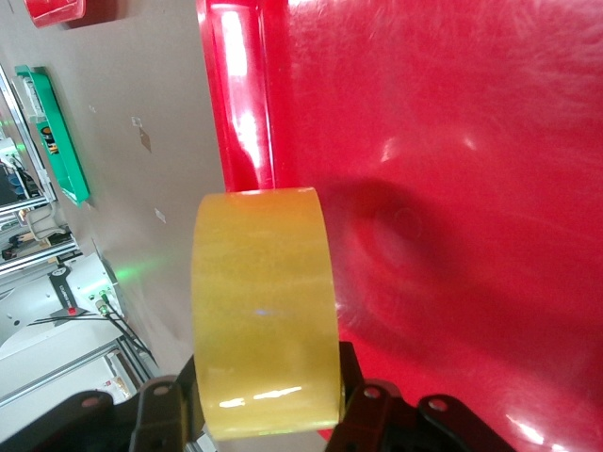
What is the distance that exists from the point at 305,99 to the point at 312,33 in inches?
1.36

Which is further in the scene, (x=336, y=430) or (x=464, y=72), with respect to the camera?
(x=464, y=72)

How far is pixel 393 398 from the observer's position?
4.61 inches

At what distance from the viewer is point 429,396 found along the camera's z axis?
0.363 feet

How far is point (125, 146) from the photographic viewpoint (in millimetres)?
520

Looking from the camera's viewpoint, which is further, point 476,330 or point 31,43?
point 31,43

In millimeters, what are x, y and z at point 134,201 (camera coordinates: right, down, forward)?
(-276, -43, 591)

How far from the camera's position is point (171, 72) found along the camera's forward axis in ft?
1.084

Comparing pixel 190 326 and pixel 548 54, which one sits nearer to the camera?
pixel 548 54

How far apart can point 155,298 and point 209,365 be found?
674 mm

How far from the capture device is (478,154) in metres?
0.144

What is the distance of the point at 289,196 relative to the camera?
6.10 inches

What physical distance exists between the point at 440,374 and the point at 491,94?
0.149 metres

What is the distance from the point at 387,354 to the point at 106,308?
3.732 feet

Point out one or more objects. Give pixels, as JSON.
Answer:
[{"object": "yellow band", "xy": [265, 312]}]

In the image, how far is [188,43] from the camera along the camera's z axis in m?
0.288

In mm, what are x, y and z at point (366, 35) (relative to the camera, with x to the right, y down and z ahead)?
(29, -87, 164)

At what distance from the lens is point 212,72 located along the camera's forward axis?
0.721ft
